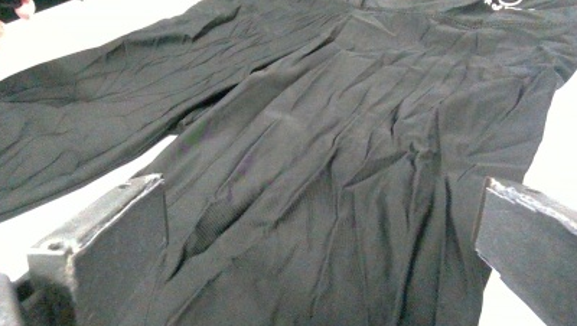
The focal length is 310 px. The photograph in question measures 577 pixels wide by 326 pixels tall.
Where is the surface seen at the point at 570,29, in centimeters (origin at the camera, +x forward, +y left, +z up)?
(22.9, -20.7, 9.8)

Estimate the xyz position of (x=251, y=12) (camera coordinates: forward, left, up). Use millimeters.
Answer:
(324, 38, 157)

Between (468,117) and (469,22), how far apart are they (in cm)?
11.1

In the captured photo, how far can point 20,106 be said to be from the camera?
0.253 m

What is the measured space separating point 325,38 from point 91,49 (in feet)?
0.763

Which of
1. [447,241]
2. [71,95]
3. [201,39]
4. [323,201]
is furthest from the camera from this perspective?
[201,39]

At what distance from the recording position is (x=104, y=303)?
0.062 metres

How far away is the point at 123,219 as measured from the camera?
67mm

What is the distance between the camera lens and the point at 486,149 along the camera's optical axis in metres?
0.171

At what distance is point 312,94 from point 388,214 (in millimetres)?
107

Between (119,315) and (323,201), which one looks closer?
(119,315)

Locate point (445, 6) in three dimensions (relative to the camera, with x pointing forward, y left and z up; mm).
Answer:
(265, -134, 134)

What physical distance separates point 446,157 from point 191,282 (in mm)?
147

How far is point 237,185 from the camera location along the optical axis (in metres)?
0.179

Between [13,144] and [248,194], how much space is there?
0.647 ft

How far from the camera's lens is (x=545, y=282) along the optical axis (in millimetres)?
68

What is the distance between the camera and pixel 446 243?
140 mm

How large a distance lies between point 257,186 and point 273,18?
0.672 ft

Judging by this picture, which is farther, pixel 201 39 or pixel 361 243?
pixel 201 39

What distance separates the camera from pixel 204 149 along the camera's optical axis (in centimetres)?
19.6

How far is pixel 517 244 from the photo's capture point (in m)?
0.073

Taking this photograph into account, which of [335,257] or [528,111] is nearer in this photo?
[335,257]

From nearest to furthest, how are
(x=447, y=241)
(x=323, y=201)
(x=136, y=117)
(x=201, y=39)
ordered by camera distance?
(x=447, y=241)
(x=323, y=201)
(x=136, y=117)
(x=201, y=39)
